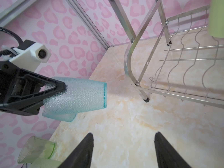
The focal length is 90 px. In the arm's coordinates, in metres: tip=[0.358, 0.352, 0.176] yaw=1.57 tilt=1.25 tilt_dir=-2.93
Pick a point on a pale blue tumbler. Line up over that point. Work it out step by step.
Pale blue tumbler: pixel (79, 94)
Spot straight below the gripper: (164, 155)
Gap right in the picture ≈ -0.096 m
Gap up in the picture ≈ 0.086 m
Picture right, in the arm's axes = (cos(yaw), sin(yaw)) = (cos(1.57), sin(1.57)) = (0.001, 1.000)
Picture up, in the arm's axes = (-sin(yaw), cos(yaw)) = (-1.000, 0.001)
Move = gap right × picture right + gap up × picture up = -0.096 × (0.001, 1.000) + 0.086 × (-1.000, 0.001) = (-0.086, -0.096) m
Goal = tip + move = (0.358, 0.352) + (-0.086, -0.096) = (0.272, 0.256) m
Length of the move = √((-0.086)² + (-0.096)²) = 0.129 m
Already lined up (within 0.02 m)? 0.129 ≥ 0.02, so no
